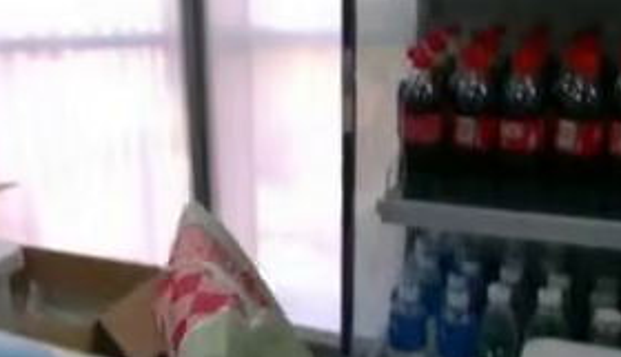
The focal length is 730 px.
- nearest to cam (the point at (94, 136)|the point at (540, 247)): the point at (540, 247)
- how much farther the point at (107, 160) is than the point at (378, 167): 2.8 feet
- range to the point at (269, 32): 6.3 feet
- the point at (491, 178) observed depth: 3.9 feet
